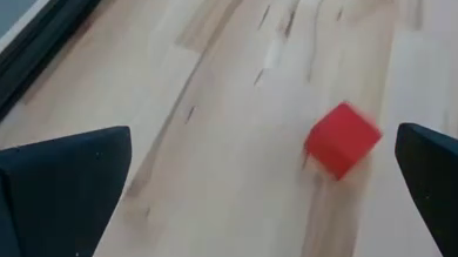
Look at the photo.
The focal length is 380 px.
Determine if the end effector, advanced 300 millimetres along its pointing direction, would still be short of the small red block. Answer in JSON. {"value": false}
